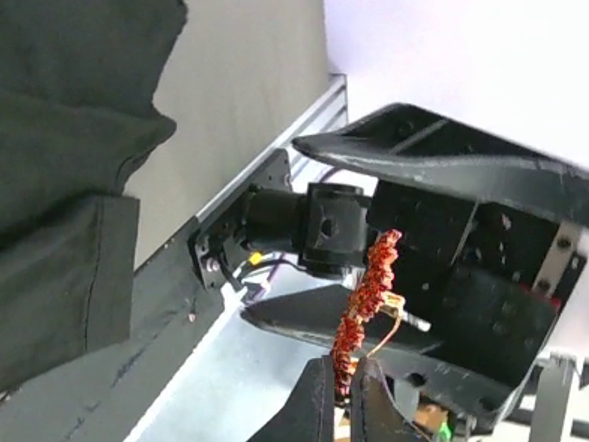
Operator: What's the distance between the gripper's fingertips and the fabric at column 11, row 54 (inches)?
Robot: 10.8 inches
